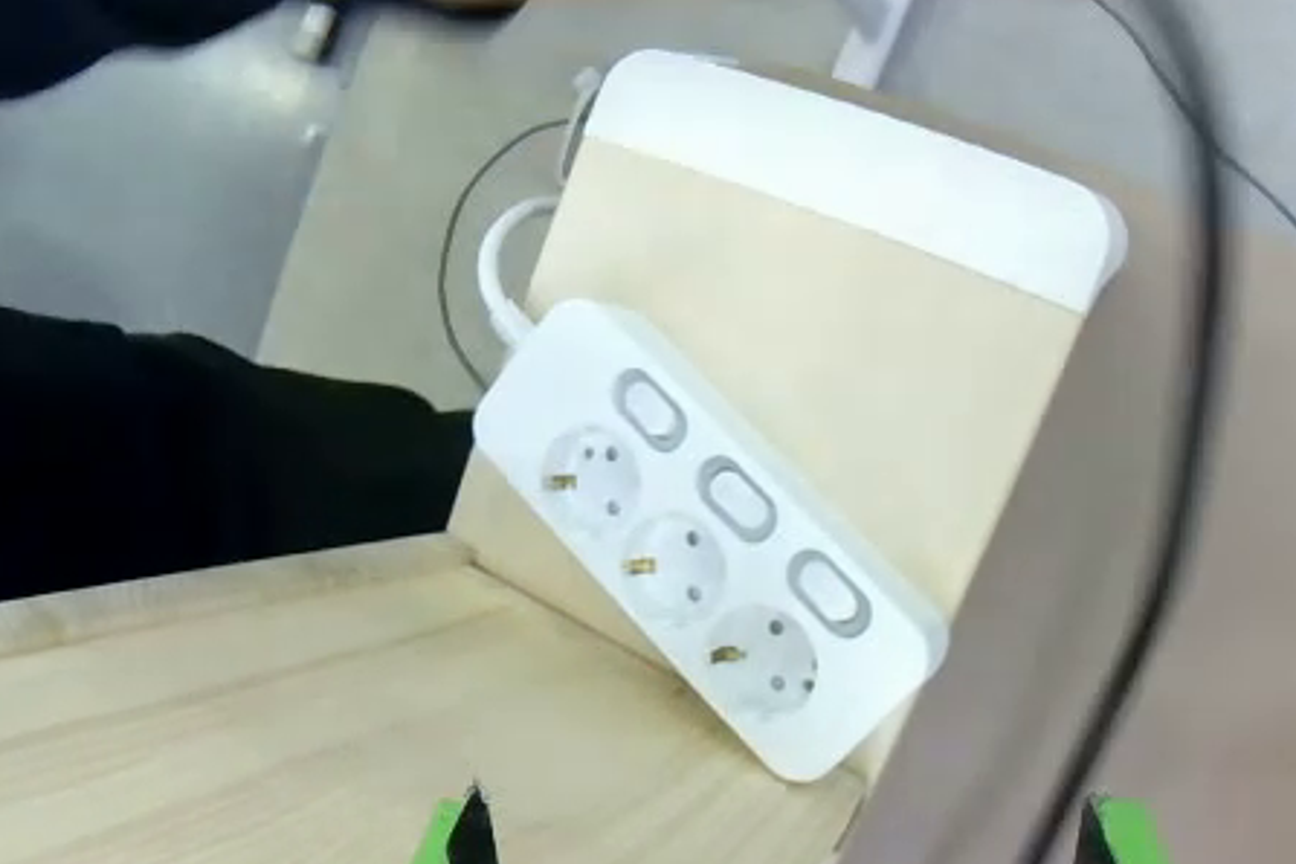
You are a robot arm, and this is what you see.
What's the real length of the white three-socket power strip, longest dimension? Answer in metres. Leave out the unit. 0.181
I need the width of the white three-socket power strip. Answer in metres. Leave out the unit. 0.075
